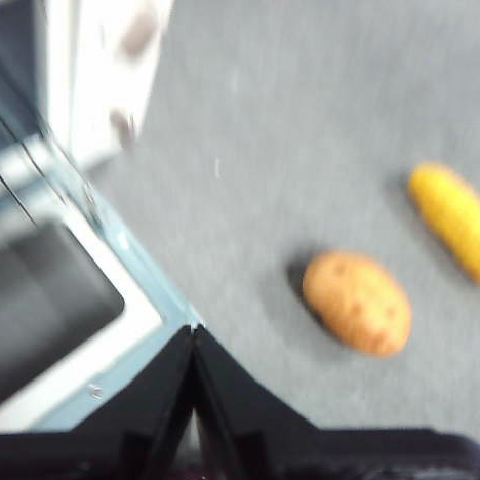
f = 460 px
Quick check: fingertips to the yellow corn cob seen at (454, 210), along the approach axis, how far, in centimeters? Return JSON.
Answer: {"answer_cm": 32.3}
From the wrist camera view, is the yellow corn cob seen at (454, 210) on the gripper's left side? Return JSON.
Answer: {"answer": false}
